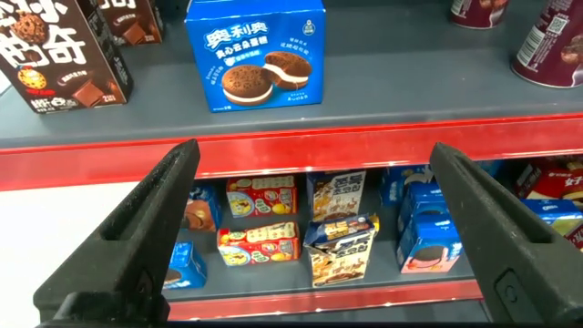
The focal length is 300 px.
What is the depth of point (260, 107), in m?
0.291
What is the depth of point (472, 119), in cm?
27.9
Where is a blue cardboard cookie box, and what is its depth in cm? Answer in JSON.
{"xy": [257, 56], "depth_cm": 25.0}
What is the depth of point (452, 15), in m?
0.414
